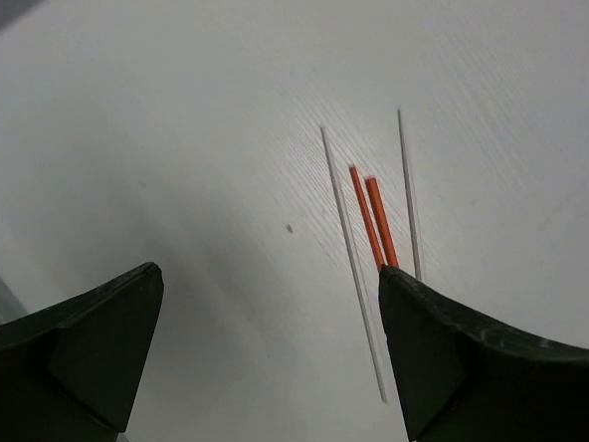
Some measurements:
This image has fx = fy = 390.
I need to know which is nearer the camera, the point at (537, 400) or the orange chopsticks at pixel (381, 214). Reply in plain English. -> For the point at (537, 400) versus the orange chopsticks at pixel (381, 214), closer to the camera is the point at (537, 400).
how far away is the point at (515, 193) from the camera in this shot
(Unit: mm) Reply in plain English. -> The estimated depth of the point at (515, 193) from the camera is 328mm.
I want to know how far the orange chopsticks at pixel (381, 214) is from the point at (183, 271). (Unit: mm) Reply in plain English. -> The orange chopsticks at pixel (381, 214) and the point at (183, 271) are 165mm apart.
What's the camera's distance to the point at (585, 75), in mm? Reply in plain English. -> Looking through the camera, the point at (585, 75) is about 328mm away.
